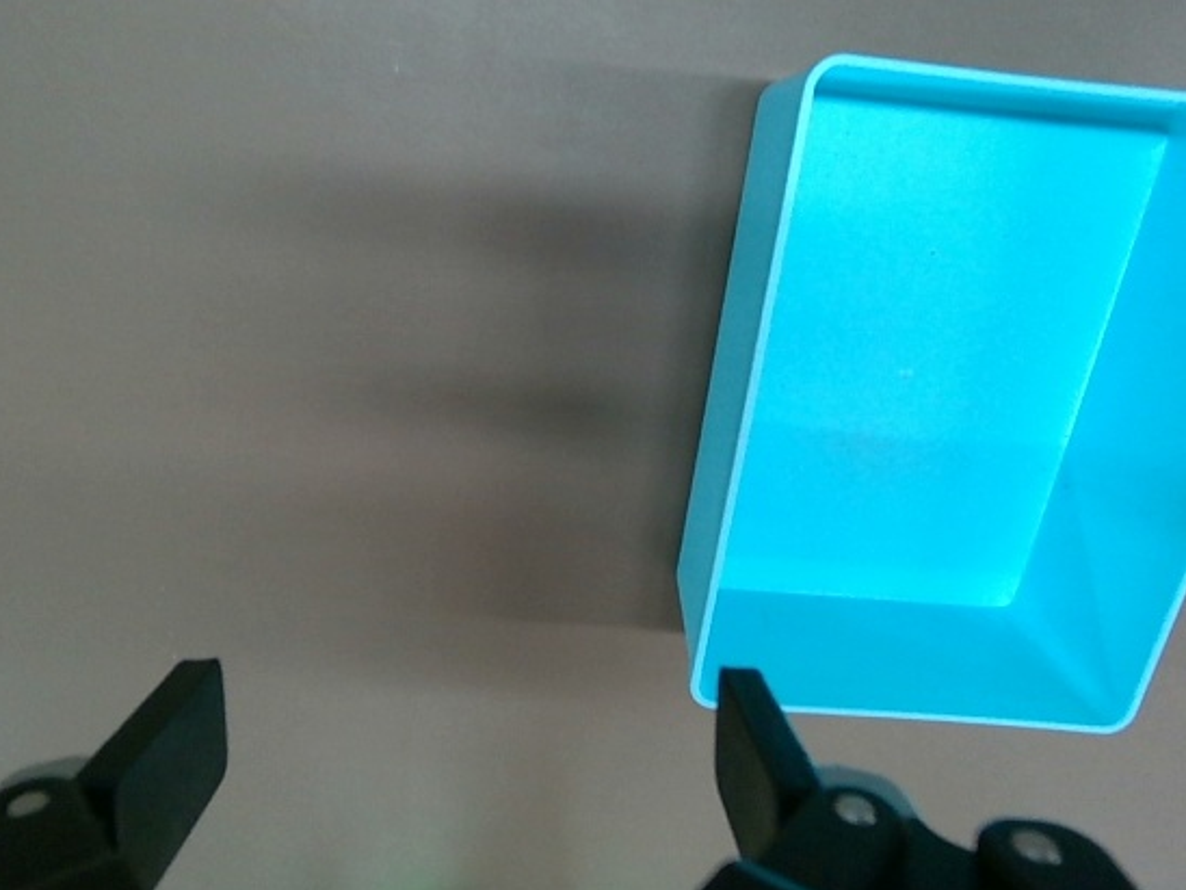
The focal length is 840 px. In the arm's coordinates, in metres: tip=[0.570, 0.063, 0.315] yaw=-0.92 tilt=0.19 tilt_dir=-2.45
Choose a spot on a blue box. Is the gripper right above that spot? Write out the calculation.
Blue box: pixel (953, 507)
Going straight down, the gripper lands at: (503, 315)
Offset right in the picture ≈ 0.275 m
Offset up in the picture ≈ -0.125 m
Picture right, in the arm's axes = (cos(yaw), sin(yaw)) = (cos(-0.92), sin(-0.92)) = (0.606, -0.796)
Picture up, in the arm's axes = (-sin(yaw), cos(yaw)) = (0.796, 0.606)
Move = offset right · picture right + offset up · picture up = 0.275 · (0.606, -0.796) + (-0.125) · (0.796, 0.606) = (0.067, -0.295) m
Goal = tip + move = (0.570, 0.063) + (0.067, -0.295) = (0.637, -0.232) m
Length of the move = √(0.067² + (-0.295)²) = 0.303 m
Lined up (within 0.02 m)? 0.303 ≥ 0.02, so no
